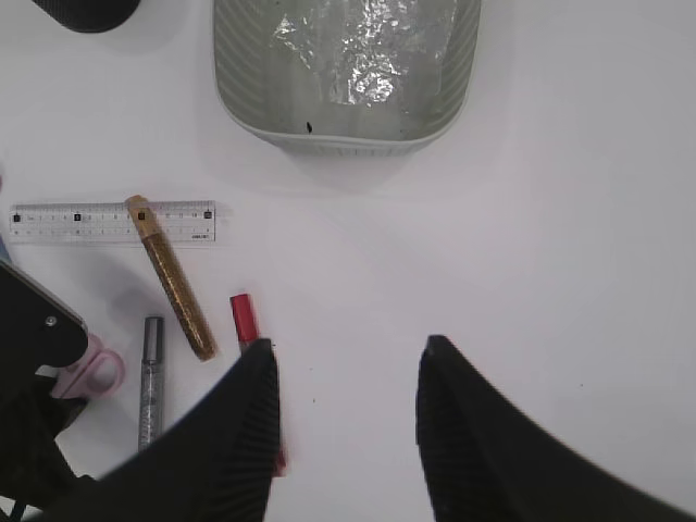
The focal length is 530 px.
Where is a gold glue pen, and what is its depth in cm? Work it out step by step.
Pixel: (156, 244)
Opposite edges: (134, 197), (210, 358)
Size in the image = √((210 − 134)² + (358 − 197)²) = 178 px
Real size ≈ 13.0 cm
Distance from the camera = focal length × real size / size in the image = 530 × 13.0 / 178 = 38.7 cm
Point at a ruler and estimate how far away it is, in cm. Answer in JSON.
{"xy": [187, 222], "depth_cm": 39.7}
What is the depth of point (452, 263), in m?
0.389
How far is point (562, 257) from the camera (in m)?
0.387
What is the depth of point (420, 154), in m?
0.396
